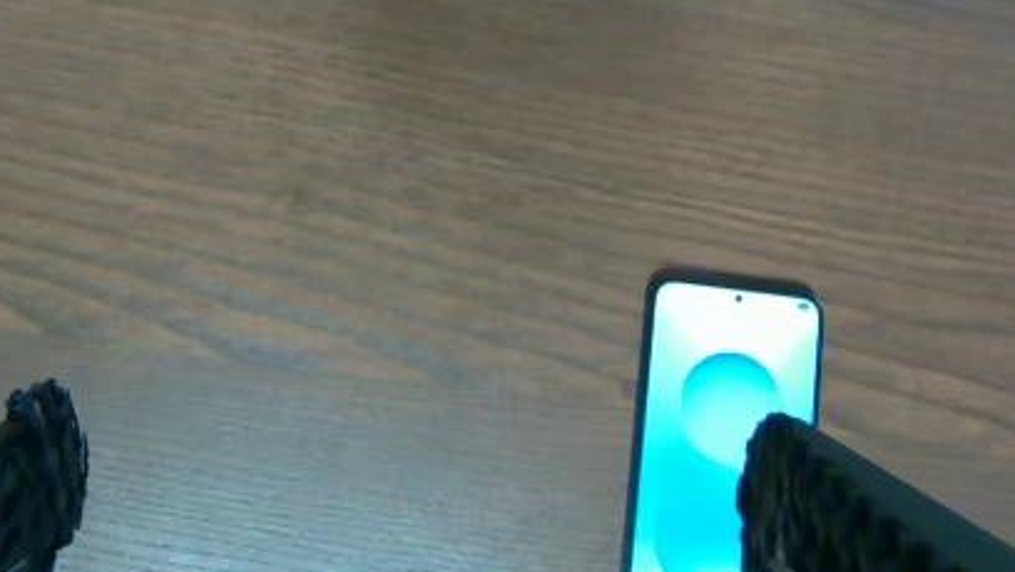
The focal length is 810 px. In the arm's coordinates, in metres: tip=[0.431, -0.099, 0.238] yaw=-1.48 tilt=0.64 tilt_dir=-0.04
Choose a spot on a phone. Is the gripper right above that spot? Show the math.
Phone: at (732, 344)
Where the gripper would land: (352, 362)
Error right in the picture: about 0.160 m
Error up in the picture: about 0.008 m
Picture right, in the arm's axes = (cos(yaw), sin(yaw)) = (cos(-1.48), sin(-1.48)) = (0.091, -0.996)
Picture up, in the arm's axes = (-sin(yaw), cos(yaw)) = (0.996, 0.091)
Move = error right * picture right + error up * picture up = 0.160 * (0.091, -0.996) + 0.008 * (0.996, 0.091) = (0.023, -0.159) m
Goal = tip + move = (0.431, -0.099) + (0.023, -0.159) = (0.454, -0.258) m
Distance to move = sqrt(0.023^2 + (-0.159)^2) = 0.161 m
Lined up (within 0.02 m)? 0.161 >= 0.02, so no
